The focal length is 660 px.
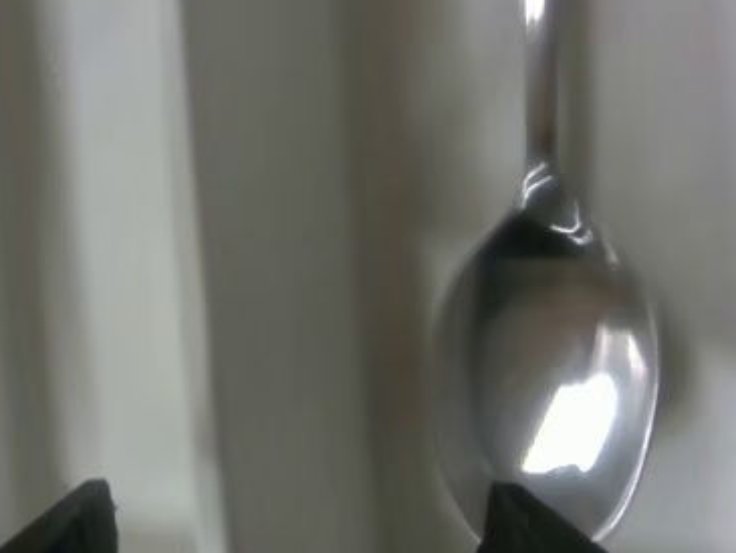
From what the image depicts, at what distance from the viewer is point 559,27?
134 mm

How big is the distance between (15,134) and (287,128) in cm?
7.8

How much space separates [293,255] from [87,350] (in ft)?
0.208

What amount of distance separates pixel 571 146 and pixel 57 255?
0.420 feet

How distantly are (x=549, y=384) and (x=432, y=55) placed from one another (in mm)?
72

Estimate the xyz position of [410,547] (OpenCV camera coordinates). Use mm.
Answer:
(9, 59, 144)

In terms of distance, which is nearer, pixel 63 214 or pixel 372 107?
pixel 372 107

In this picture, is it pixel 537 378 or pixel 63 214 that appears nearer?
pixel 537 378

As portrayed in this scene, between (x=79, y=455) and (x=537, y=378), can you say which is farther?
(x=79, y=455)

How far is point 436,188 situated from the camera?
141 millimetres

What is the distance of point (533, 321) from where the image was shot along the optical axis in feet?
0.443

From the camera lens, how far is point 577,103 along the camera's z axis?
133 millimetres

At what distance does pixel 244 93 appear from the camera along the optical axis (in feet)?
0.492

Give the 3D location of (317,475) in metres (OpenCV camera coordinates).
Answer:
(-0.012, 0.045, 0.146)

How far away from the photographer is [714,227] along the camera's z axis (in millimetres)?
128

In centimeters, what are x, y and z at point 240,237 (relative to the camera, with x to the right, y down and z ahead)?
(-3.0, -0.9, 15.2)

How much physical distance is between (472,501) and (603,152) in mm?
75

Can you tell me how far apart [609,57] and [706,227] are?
0.037 metres

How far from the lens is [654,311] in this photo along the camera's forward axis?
5.16 inches

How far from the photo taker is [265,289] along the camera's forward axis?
151mm

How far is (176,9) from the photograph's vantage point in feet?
0.503
